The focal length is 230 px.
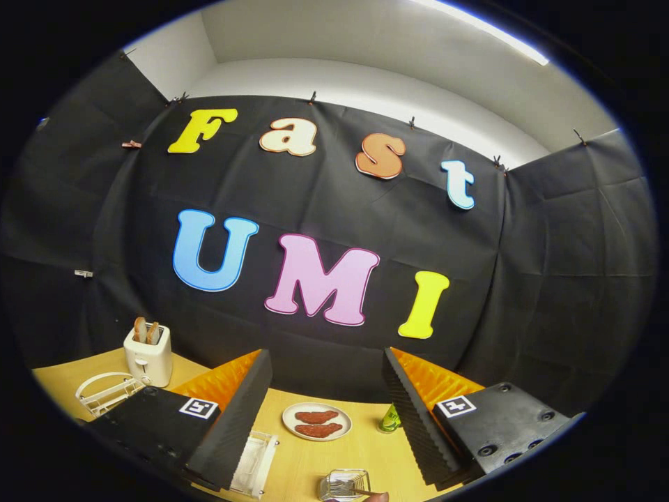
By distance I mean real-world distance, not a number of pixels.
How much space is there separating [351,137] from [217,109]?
66.0 centimetres

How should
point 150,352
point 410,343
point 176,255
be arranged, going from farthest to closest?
point 410,343 → point 176,255 → point 150,352

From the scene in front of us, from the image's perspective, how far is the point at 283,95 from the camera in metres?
0.843

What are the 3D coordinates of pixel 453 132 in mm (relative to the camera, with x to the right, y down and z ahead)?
(617, -713, 919)

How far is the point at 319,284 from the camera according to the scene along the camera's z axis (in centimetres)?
76.9

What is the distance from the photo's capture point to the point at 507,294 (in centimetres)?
75.1

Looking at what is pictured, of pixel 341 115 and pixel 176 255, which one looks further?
pixel 341 115

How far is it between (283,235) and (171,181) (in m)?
0.552

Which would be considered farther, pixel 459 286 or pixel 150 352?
pixel 459 286

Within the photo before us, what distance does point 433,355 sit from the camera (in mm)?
803

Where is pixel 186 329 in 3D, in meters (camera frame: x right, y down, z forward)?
(-0.556, 0.331, 0.678)

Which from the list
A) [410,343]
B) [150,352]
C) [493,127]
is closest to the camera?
[150,352]

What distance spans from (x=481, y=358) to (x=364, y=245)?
772 mm

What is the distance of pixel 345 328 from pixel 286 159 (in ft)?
2.448

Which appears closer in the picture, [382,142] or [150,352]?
[150,352]

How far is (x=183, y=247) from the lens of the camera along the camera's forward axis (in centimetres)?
70.0

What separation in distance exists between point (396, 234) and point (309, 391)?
760 millimetres

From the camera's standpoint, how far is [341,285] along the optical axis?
2.555 ft

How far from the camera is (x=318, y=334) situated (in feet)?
2.443

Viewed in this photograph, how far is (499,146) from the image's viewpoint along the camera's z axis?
957 millimetres

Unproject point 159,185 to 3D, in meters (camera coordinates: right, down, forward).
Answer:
(-0.711, -0.320, 0.696)

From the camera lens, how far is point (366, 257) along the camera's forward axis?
2.630 feet

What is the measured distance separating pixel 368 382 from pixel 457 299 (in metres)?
0.526
